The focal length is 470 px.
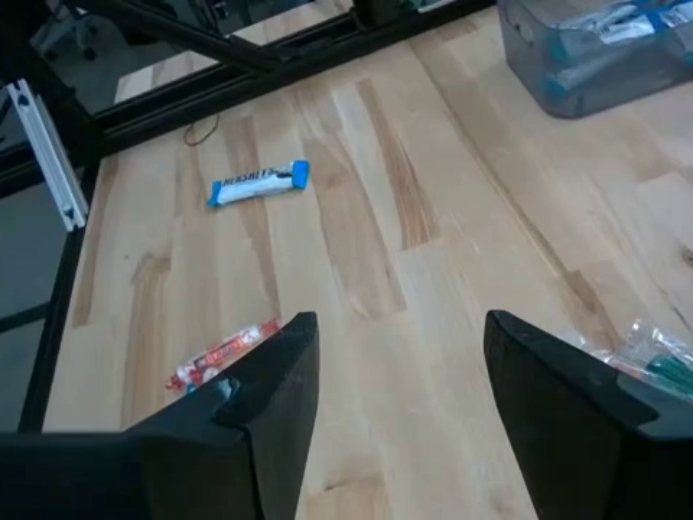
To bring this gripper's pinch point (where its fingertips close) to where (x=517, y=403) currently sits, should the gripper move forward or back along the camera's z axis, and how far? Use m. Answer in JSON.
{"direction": "back", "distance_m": 0.019}

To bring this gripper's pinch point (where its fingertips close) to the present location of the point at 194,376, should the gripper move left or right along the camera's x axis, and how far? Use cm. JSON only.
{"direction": "left", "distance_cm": 11.8}

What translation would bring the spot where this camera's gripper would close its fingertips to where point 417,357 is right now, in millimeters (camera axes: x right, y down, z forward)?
(28, 42, 180)

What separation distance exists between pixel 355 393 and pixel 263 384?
22.6 cm

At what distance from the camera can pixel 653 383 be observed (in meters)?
0.229

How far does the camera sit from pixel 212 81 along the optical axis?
0.549 meters

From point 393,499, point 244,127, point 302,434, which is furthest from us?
point 244,127

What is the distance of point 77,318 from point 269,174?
200 mm

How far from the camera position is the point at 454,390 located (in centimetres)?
27.0

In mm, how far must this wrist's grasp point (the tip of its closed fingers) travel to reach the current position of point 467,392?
176

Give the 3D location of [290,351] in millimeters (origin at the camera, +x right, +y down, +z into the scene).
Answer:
(-10, 16, 83)

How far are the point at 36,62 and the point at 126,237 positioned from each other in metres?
0.198

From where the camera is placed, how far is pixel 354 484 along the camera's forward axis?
0.841 feet

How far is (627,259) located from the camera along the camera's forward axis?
0.930 ft

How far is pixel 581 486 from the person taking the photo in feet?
0.227

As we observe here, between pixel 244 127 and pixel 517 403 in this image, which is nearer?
pixel 517 403

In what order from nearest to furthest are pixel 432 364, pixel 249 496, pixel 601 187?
pixel 249 496
pixel 432 364
pixel 601 187

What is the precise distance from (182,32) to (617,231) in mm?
432

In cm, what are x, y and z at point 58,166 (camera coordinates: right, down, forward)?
(-28.4, -9.2, 47.6)

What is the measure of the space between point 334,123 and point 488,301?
0.816 feet

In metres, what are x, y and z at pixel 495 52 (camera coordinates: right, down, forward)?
(0.147, -0.203, 0.451)

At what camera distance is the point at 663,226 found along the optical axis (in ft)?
0.948

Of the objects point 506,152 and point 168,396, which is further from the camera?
point 506,152

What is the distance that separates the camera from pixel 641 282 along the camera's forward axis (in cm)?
27.2

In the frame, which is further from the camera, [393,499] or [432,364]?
[432,364]

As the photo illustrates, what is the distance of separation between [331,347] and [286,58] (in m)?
0.351

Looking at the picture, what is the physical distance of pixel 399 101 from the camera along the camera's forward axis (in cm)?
44.9
